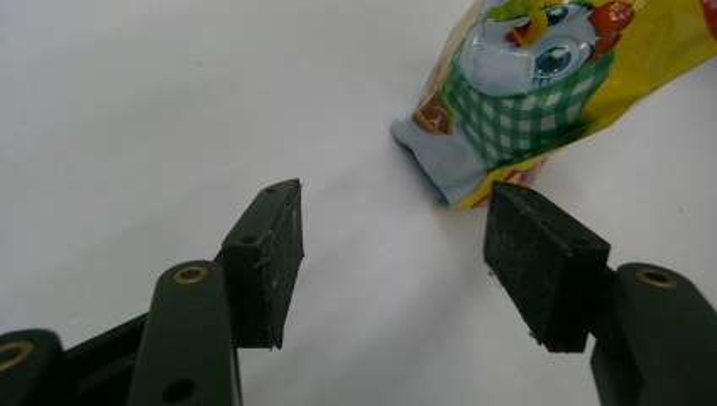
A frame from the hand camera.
**Question:** For this image, is the surface at (607, 29) less than 0.2 m away from the camera?
**Answer:** Yes.

**Question:** depth from camera for the surface at (558, 242)
**Answer:** 0.072 m.

**Question:** At what distance from the camera does the surface at (541, 244) appear?
**Answer:** 0.078 m.

**Question:** What's the 3D distance the surface at (541, 244) to the surface at (100, 234)?
**Answer:** 0.148 m.

**Question:** How far is the surface at (607, 29) from the surface at (558, 242)?
**Answer:** 0.065 m.

**Question:** What's the camera's distance to the surface at (100, 234)?
**Answer:** 0.136 m.

**Question:** What's the camera's distance to the surface at (225, 225)?
**Answer:** 0.148 m.

